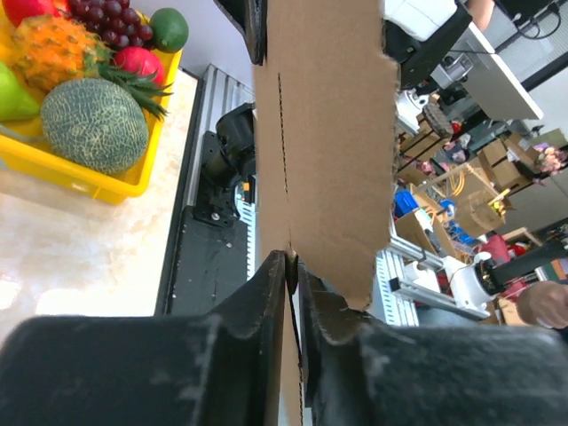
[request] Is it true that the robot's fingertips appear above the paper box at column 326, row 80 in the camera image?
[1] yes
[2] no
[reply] 2
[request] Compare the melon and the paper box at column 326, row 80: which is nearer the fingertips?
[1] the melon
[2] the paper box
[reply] 2
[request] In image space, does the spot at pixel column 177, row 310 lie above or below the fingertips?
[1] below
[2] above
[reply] 1
